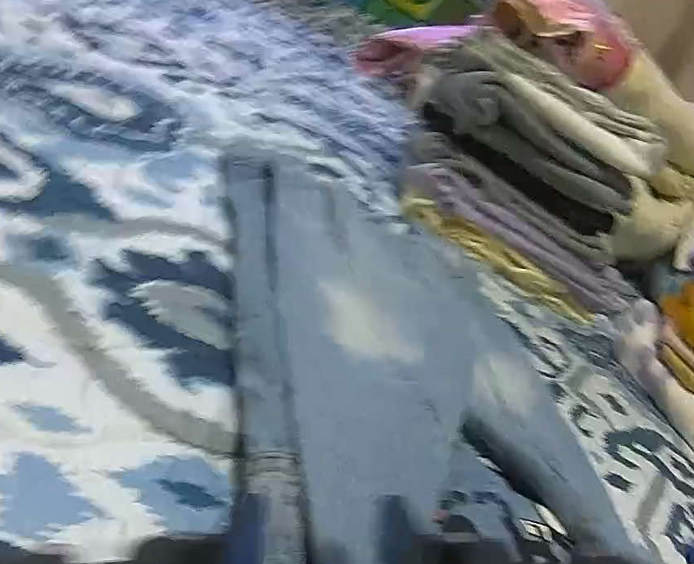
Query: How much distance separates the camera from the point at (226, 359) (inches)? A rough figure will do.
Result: roughly 10 in
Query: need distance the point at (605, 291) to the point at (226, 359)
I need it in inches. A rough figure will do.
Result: roughly 20 in
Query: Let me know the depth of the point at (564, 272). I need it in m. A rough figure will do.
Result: roughly 0.60 m
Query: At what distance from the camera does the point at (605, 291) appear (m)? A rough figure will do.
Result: roughly 0.64 m
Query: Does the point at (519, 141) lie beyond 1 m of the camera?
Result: no
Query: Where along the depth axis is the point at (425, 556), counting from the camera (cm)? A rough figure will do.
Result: roughly 10 cm
